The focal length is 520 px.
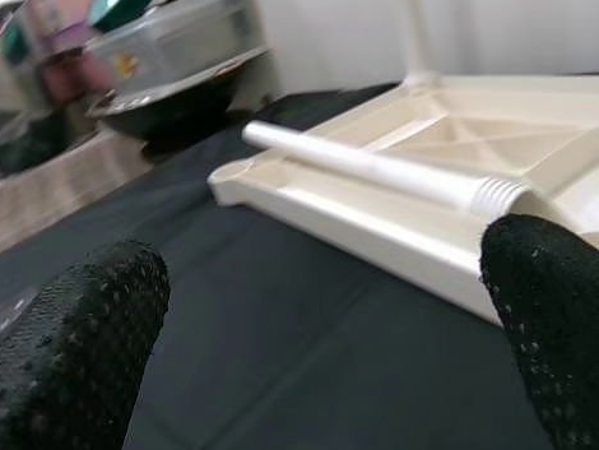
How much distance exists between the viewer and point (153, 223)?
0.632 m

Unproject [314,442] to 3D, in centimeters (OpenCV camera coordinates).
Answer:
(0.8, 12.0, 28.7)

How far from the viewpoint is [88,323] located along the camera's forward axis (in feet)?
0.226

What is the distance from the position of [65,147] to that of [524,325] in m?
1.260

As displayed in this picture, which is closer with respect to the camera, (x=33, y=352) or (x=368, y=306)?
(x=33, y=352)

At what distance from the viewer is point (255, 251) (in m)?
0.491

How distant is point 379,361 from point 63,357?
28.6 centimetres

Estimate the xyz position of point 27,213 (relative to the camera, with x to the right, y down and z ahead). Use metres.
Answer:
(-0.600, -0.025, 1.120)

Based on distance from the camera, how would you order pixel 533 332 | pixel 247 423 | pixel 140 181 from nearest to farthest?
1. pixel 533 332
2. pixel 247 423
3. pixel 140 181

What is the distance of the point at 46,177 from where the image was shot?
1.131m

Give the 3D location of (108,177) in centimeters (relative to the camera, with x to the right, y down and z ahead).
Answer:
(-45.3, -11.2, 121.1)

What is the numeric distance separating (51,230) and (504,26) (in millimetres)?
698

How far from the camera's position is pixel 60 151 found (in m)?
1.171

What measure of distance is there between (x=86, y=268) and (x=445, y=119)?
0.613 m

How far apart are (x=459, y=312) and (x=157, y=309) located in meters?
0.287

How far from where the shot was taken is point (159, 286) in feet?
0.308

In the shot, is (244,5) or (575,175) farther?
(244,5)

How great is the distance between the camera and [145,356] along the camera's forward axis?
0.086m

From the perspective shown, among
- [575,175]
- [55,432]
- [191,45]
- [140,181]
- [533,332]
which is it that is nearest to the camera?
[55,432]

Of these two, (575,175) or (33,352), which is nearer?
(33,352)

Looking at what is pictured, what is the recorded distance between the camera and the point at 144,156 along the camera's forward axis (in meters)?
1.018

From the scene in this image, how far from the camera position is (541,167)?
41.7 cm

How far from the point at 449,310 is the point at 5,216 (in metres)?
1.051
